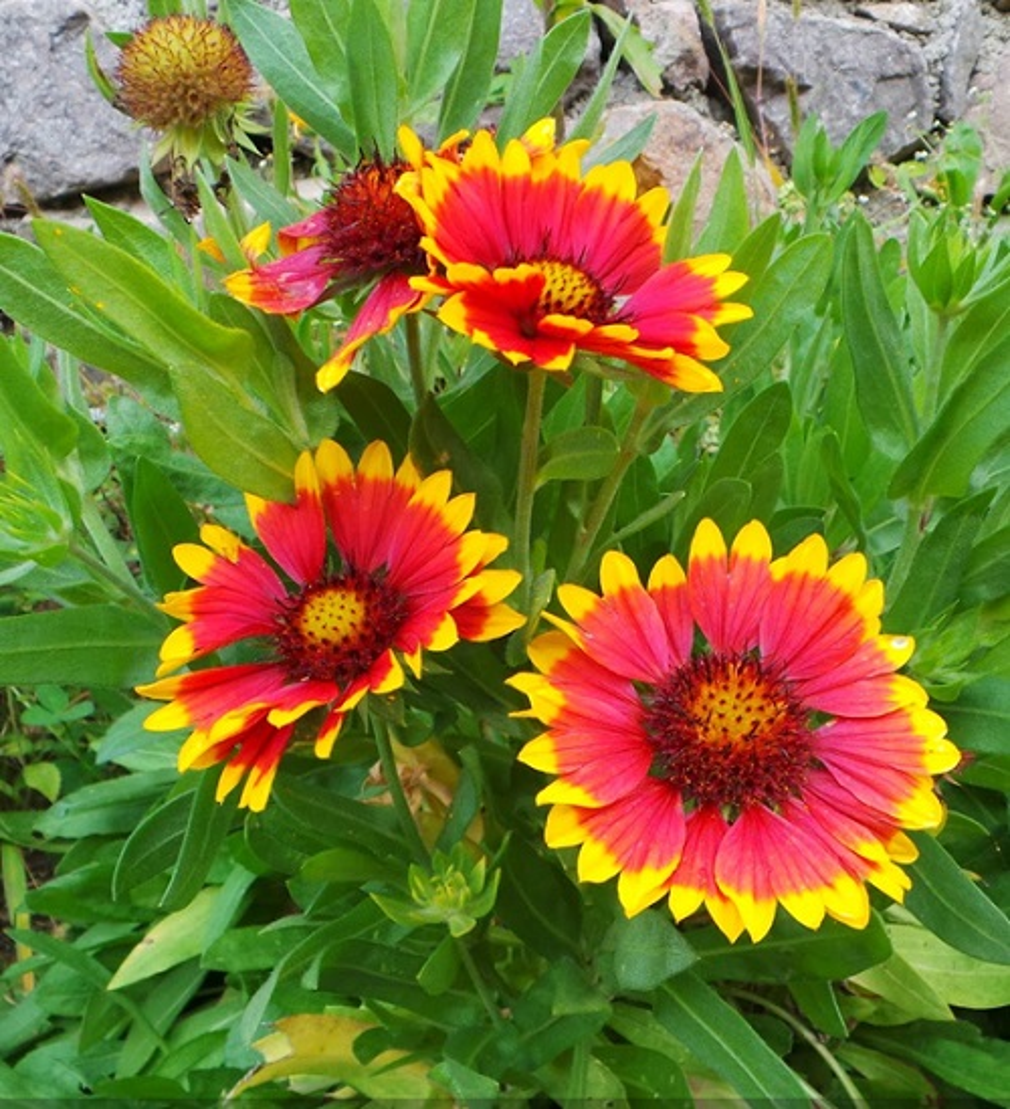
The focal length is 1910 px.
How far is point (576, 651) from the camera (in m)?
0.32
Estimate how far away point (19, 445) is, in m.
0.33
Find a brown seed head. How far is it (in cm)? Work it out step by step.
Location: (182, 73)
Edges: (120, 83), (247, 61)
Size in the image = √((247 − 120)² + (83 − 61)²) = 129 px
True size ≈ 2.6 cm
Distance = focal length × true size / size in the image = 1910 × 2.6 / 129 = 38.5 cm
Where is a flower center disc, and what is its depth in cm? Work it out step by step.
Location: (730, 734)
Edges: (655, 689), (804, 780)
Size in the image = √((804 − 655)² + (780 − 689)²) = 175 px
True size ≈ 2.9 cm
Distance = focal length × true size / size in the image = 1910 × 2.9 / 175 = 31.7 cm
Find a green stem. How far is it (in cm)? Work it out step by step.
Location: (423, 847)
Edges: (370, 718), (495, 1021)
Size in the image = √((495 − 370)² + (1021 − 718)²) = 328 px
True size ≈ 5.7 cm
Distance = focal length × true size / size in the image = 1910 × 5.7 / 328 = 33.2 cm
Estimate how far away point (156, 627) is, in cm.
34.4
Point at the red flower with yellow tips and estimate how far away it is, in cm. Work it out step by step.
Location: (734, 736)
Edges: (544, 635), (936, 825)
Size in the image = √((936 − 544)² + (825 − 635)²) = 436 px
True size ≈ 7.2 cm
Distance = focal length × true size / size in the image = 1910 × 7.2 / 436 = 31.5 cm
